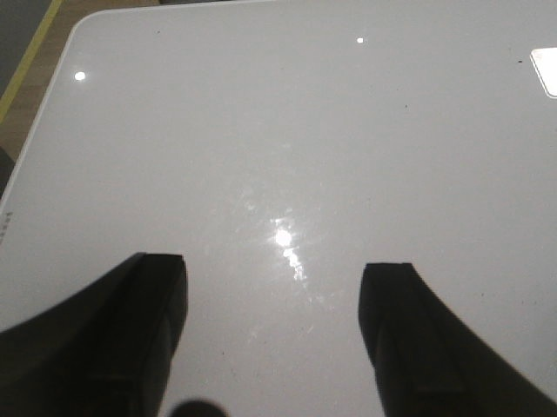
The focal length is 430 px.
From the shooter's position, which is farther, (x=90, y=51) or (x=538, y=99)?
(x=90, y=51)

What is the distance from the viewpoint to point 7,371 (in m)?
0.07

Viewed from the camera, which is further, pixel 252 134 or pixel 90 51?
pixel 90 51

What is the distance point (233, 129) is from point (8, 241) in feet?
0.89

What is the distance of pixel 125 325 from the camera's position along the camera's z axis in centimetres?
8.6

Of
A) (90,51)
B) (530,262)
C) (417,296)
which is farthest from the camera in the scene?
(90,51)

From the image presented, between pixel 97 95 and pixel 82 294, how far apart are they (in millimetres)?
543

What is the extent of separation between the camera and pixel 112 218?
460mm

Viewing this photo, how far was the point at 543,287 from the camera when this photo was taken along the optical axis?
377 mm

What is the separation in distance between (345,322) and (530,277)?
0.559 ft

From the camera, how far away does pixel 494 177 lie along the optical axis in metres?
0.45

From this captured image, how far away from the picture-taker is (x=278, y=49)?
592 mm

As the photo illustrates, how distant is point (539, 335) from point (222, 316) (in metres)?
0.27

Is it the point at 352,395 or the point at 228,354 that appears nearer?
the point at 352,395

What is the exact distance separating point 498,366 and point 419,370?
0.01 metres

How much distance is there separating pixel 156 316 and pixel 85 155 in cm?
47.7

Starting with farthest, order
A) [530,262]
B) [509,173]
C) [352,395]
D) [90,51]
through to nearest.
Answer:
[90,51] → [509,173] → [530,262] → [352,395]

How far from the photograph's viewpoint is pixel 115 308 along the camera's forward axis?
8.9 centimetres

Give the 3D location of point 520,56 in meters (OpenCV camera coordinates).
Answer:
(0.302, -0.167, 0.541)

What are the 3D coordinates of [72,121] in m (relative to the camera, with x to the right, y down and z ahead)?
(-0.263, -0.087, 0.548)

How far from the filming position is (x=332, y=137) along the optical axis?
0.49 metres

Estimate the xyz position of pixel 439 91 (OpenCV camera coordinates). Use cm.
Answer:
(19.4, -11.9, 52.0)

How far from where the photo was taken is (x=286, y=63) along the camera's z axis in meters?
0.57
